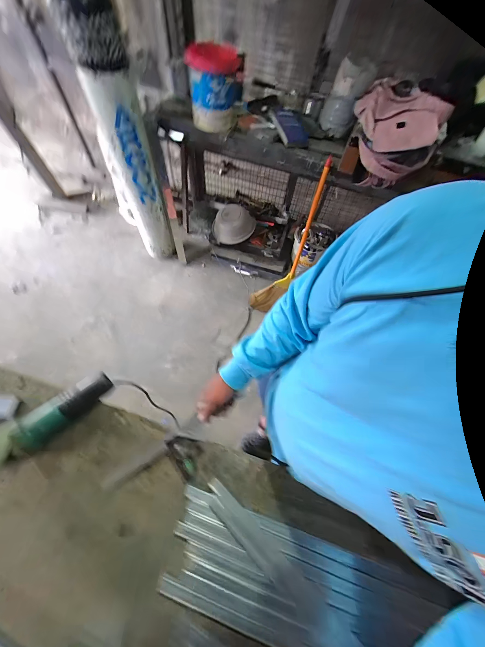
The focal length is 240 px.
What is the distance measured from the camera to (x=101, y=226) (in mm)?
1827

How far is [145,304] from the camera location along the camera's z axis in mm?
1604

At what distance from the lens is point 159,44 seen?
137.7cm

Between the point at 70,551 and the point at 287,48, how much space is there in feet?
6.39

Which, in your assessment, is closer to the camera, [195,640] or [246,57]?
[195,640]

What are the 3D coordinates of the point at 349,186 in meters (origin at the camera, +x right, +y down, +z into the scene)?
(0.565, -0.719, 1.266)

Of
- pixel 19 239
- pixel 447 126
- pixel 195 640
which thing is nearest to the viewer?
pixel 195 640

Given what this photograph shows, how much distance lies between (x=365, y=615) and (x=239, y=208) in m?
1.77

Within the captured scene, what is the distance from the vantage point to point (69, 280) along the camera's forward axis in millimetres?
1593

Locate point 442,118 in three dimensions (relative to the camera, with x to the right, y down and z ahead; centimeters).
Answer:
(72.6, -74.5, 87.4)

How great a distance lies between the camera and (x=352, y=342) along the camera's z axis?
0.837 feet

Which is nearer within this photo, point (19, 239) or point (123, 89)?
point (123, 89)

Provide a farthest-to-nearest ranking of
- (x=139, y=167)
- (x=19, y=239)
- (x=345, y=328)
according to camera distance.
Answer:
(x=19, y=239)
(x=139, y=167)
(x=345, y=328)

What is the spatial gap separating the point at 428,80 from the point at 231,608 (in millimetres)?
1645

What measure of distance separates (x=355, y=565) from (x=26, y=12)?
2.83m

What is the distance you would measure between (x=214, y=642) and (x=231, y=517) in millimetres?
167

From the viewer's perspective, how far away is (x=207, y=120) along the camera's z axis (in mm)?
1115

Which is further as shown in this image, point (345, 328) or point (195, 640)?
point (195, 640)

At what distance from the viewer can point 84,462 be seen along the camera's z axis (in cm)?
52.3

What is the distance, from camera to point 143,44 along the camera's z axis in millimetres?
1563

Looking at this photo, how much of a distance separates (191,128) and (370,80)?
85.3 centimetres

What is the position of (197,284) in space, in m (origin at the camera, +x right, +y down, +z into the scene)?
(-0.302, -0.266, 1.627)

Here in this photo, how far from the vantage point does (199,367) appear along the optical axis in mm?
1366
